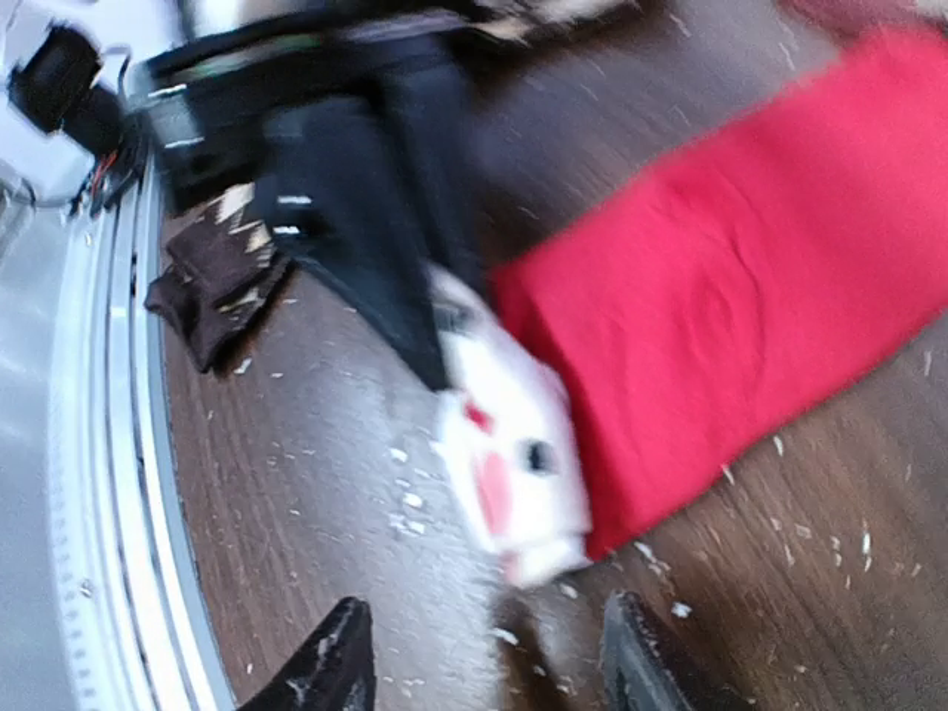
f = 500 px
Projected onto the approach axis, the distance from the fingertips to the red sock @ <745, 280> comes to 5.6 cm.
For a straight-on approach to the red sock @ <745, 280>, shift the end effector 6.9 cm to the right and 5.6 cm up.
